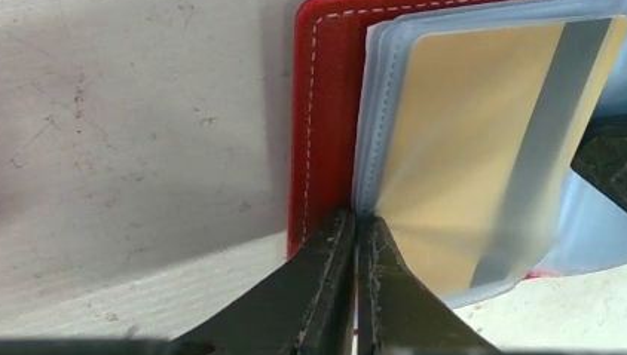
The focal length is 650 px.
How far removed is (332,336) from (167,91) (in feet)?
0.180

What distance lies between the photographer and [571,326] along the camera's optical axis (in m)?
0.237

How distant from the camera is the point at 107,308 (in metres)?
0.149

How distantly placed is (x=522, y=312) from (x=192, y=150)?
14.0cm

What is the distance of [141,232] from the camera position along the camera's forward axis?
0.139m

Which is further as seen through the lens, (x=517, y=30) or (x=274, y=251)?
(x=274, y=251)

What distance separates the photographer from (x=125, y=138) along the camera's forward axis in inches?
4.90

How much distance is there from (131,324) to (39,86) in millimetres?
65

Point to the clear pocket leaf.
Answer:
(387, 72)

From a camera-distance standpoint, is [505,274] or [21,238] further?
[505,274]

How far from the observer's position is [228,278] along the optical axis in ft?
0.515

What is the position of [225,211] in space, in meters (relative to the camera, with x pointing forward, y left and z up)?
(0.144, 0.019, -0.007)

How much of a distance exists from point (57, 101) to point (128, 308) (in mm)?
56

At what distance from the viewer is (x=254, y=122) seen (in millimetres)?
132

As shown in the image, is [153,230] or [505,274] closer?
[153,230]

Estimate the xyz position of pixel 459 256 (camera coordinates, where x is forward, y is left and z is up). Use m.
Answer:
(0.166, -0.038, -0.021)

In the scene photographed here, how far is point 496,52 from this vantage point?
0.128 meters

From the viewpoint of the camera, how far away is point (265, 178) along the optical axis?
14.2cm
